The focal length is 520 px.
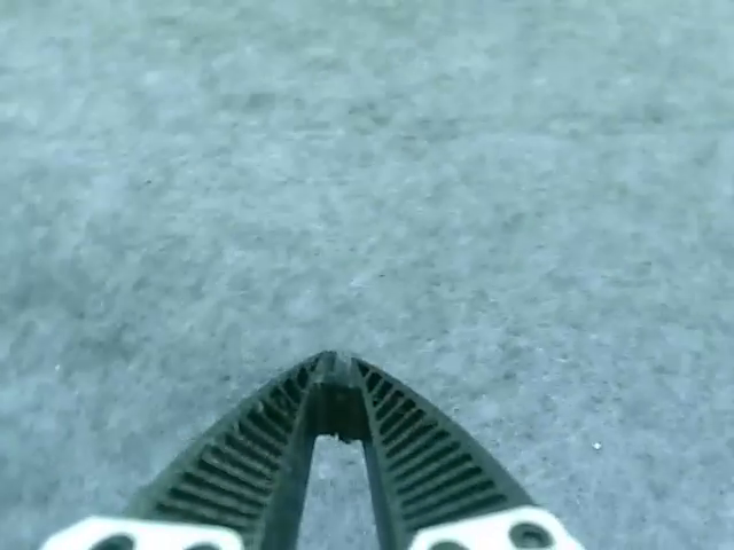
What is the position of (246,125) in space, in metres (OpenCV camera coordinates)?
(-0.049, -0.055, 0.191)

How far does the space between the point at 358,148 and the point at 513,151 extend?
0.06 metres

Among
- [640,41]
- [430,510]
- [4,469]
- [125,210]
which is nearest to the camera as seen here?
[430,510]

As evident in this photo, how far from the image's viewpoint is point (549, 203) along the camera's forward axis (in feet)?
0.60

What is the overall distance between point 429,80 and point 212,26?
0.09 m

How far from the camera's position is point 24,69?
197 millimetres

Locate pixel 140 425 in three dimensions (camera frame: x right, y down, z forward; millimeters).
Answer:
(-70, 44, 152)

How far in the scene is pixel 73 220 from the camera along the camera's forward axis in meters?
0.17

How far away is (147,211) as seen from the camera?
176 millimetres

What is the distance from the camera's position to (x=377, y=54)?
8.09 inches

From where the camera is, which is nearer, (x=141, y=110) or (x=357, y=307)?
(x=357, y=307)

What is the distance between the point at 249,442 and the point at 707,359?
145 mm

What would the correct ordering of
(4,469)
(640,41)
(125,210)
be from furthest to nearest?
(640,41) → (125,210) → (4,469)

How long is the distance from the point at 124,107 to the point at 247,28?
5.8 cm

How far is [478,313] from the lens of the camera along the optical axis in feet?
0.55

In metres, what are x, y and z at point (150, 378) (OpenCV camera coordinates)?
(-0.069, 0.031, 0.157)

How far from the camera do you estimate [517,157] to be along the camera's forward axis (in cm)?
19.0

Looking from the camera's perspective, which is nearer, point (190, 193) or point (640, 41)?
point (190, 193)

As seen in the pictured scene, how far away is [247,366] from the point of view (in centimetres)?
15.9

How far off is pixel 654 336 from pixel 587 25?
0.434 ft

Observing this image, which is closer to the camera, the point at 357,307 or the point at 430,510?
the point at 430,510

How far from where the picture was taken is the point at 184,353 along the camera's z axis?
6.28 inches

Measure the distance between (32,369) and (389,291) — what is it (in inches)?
4.37
